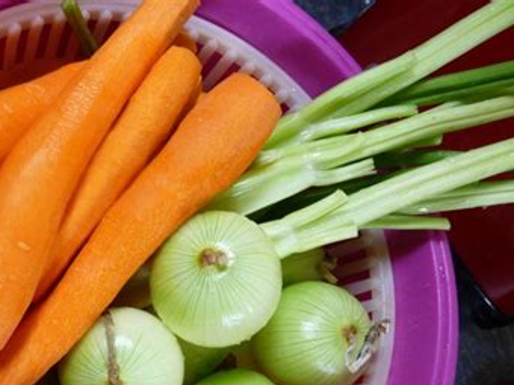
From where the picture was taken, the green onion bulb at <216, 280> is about 49.6 cm away.
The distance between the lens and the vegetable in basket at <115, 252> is 50.8 cm.
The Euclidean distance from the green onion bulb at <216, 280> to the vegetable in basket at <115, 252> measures 4.5 cm.
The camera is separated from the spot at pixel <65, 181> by 50.2 cm.
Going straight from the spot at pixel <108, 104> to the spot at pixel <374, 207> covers 12.6 cm.
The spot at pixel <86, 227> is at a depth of 51.8 cm.
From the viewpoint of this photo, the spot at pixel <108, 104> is 51.3 cm away.
